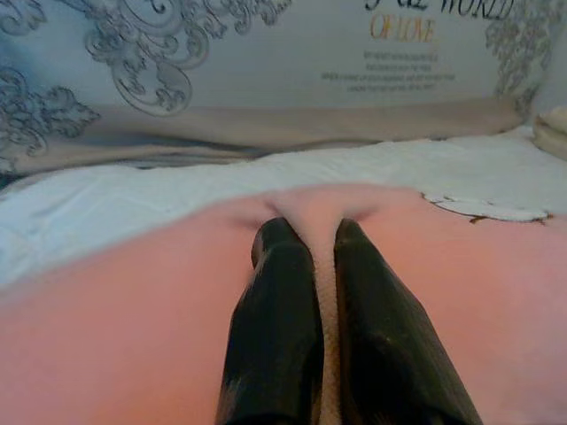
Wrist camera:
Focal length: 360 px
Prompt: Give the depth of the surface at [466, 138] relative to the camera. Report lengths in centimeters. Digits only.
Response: 89.2

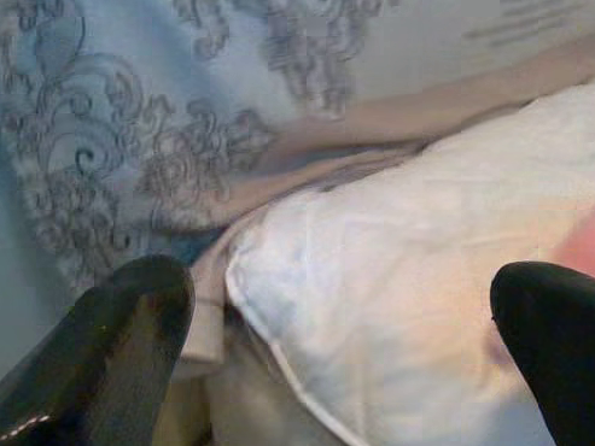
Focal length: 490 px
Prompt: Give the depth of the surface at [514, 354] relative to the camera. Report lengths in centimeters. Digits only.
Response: 9.5

